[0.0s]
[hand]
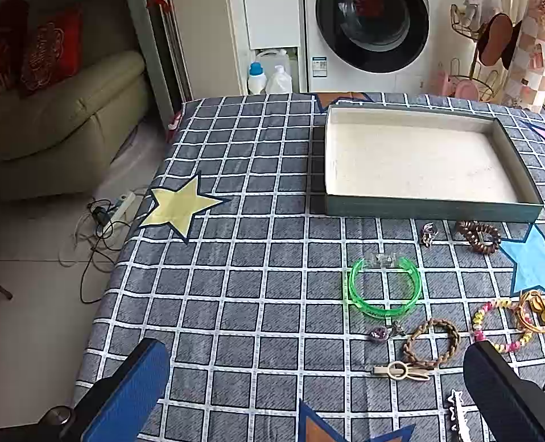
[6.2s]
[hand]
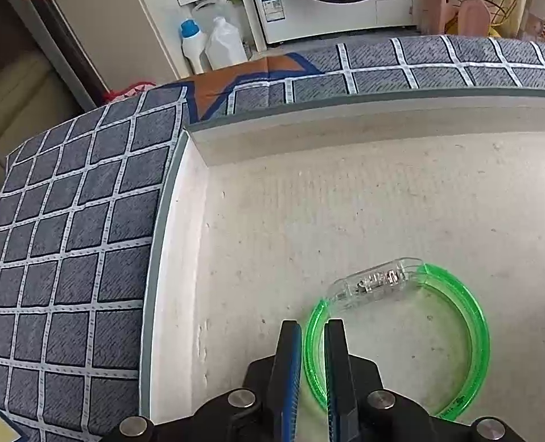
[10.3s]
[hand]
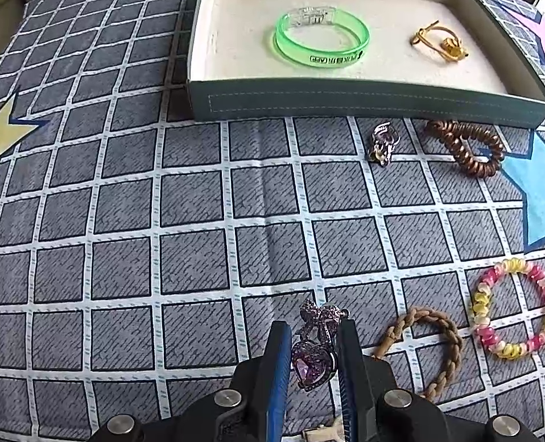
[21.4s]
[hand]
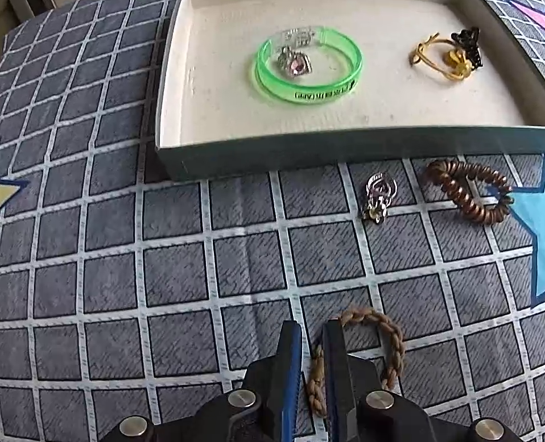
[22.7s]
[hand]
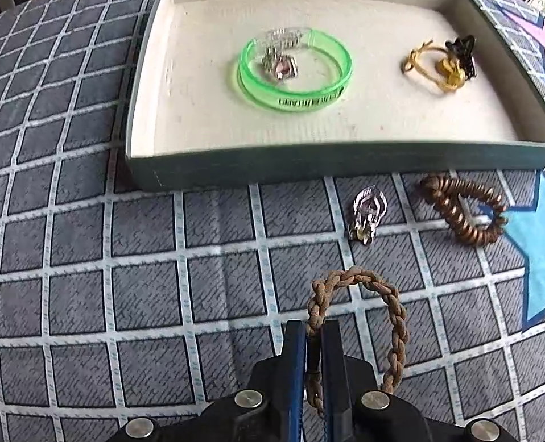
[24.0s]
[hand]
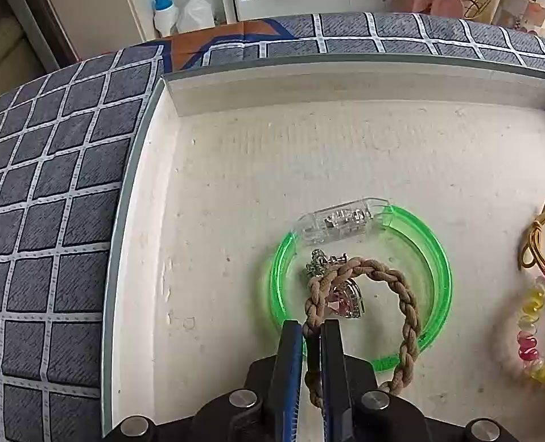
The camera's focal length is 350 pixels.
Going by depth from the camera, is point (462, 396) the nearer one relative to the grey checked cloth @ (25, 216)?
yes
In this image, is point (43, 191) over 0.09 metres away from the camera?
yes
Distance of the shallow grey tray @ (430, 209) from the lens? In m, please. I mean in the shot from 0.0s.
0.392
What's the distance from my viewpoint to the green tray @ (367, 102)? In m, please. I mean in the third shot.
0.233
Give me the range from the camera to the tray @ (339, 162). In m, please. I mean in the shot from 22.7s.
0.189
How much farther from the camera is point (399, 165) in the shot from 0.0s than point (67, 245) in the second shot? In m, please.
0.248
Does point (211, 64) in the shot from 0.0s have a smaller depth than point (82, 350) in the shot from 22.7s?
no
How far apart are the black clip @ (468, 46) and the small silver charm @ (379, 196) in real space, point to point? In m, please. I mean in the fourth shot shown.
0.180
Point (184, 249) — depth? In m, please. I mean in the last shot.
0.171
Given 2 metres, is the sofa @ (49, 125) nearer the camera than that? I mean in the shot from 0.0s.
yes
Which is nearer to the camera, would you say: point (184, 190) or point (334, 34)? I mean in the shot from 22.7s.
point (184, 190)
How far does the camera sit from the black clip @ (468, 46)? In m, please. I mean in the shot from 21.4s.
0.244
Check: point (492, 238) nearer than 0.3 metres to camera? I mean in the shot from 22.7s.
yes
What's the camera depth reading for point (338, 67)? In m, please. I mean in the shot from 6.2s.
0.242
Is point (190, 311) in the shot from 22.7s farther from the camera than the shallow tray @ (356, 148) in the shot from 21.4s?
no
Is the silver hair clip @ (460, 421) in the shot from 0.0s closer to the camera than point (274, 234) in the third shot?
no
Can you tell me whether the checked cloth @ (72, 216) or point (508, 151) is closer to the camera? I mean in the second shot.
point (508, 151)
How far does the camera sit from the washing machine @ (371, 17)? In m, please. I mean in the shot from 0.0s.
1.239
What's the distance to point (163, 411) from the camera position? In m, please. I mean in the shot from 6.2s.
0.128
